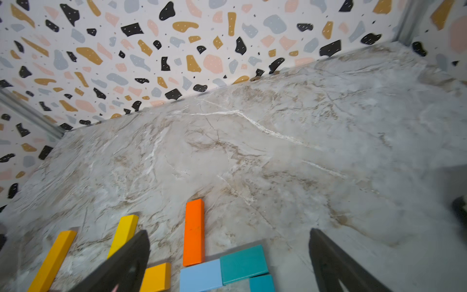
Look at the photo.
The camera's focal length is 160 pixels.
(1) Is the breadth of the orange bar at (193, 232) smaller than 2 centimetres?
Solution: no
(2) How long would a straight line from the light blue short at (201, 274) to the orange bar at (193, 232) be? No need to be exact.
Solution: 5 centimetres
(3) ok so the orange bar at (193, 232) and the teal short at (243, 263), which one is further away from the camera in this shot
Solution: the orange bar
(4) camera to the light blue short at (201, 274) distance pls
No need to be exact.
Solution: 22 centimetres
